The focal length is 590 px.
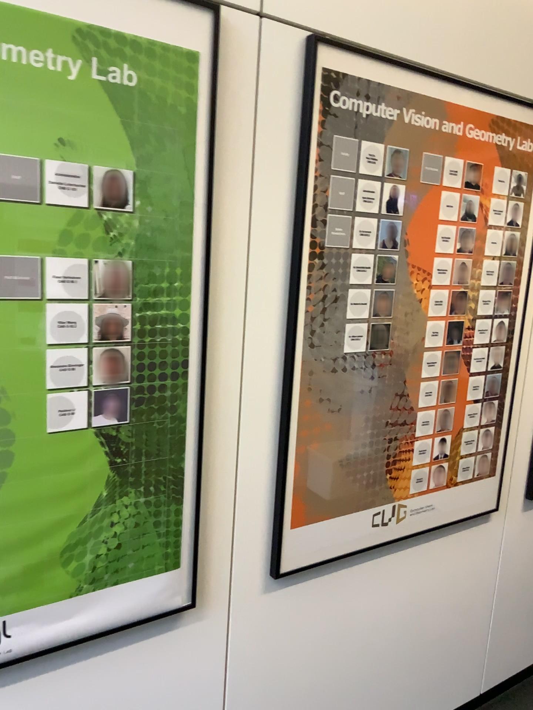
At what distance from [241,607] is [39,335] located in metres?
0.87

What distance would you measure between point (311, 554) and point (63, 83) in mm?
1245

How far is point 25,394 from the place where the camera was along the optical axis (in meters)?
1.09

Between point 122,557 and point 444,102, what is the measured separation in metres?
1.37

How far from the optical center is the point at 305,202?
1358 millimetres

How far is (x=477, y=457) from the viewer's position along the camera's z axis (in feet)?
6.29

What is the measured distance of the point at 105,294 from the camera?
1136 mm

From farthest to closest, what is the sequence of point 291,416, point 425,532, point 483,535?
point 483,535 → point 425,532 → point 291,416

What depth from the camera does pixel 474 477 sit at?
1927mm

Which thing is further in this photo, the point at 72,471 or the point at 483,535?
the point at 483,535

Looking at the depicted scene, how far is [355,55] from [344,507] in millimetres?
1142

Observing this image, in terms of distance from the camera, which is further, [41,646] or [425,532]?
[425,532]

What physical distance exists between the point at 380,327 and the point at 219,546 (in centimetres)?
69

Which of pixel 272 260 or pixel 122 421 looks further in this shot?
pixel 272 260

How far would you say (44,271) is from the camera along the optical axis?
1065 millimetres

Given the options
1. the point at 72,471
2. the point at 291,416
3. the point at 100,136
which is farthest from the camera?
the point at 291,416

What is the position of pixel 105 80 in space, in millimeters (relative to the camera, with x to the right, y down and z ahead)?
(-289, -483, 1067)

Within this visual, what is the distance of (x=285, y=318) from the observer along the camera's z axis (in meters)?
1.40

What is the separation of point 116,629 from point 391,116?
136 centimetres

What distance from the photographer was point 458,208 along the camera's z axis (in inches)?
64.9

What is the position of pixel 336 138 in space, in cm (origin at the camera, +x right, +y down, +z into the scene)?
(16, -49, 138)

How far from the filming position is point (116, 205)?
3.66ft

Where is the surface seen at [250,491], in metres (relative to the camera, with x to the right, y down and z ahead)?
(-0.04, 0.35, 1.44)
